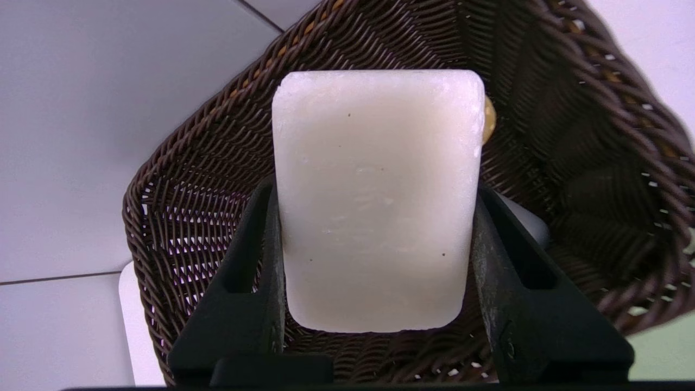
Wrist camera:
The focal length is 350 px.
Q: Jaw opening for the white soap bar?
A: roughly 6.2 centimetres
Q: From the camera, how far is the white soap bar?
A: roughly 10.3 centimetres
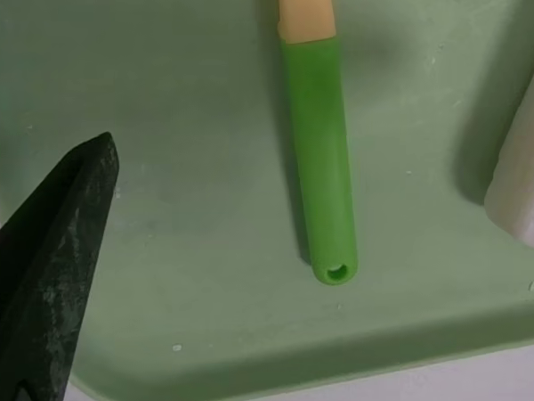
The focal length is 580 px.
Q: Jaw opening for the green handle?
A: roughly 1.4 centimetres
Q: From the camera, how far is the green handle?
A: roughly 14.4 centimetres
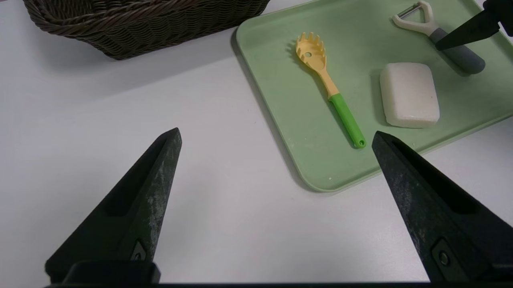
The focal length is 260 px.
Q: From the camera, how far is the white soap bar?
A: roughly 31.9 centimetres
